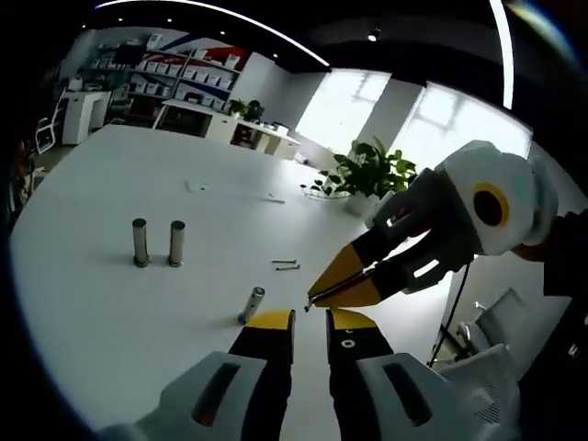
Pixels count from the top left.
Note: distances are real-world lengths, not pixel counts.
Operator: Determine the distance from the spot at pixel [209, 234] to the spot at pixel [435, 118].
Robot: 302.9 centimeters
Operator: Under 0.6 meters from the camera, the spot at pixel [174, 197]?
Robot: Yes
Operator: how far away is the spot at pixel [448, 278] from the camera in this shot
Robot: 81.3 centimeters
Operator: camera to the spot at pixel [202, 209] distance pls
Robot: 37.0 centimeters
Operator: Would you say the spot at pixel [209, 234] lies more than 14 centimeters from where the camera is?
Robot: Yes
